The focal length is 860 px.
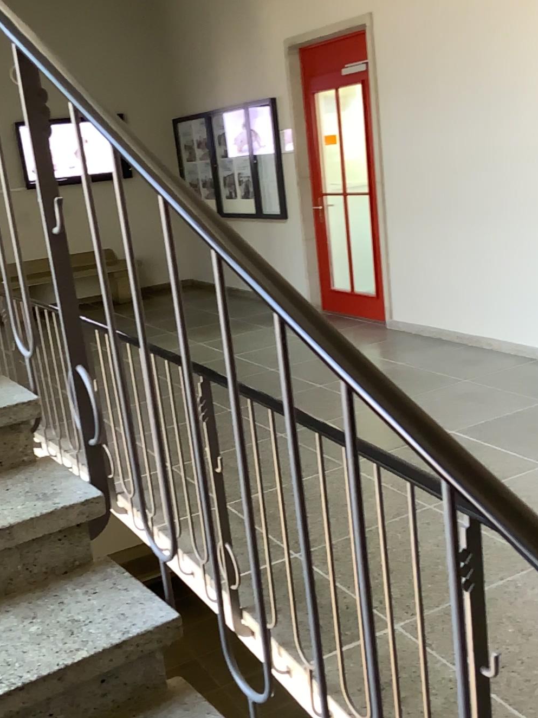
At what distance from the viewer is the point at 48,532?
70.3 inches

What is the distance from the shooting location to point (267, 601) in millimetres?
2739

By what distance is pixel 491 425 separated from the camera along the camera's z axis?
4.53 m

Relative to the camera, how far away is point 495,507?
0.93 meters

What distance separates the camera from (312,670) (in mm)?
2576

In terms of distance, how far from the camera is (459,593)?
45.4 inches

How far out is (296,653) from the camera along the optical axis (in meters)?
2.70

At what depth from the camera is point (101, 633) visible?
5.16 feet
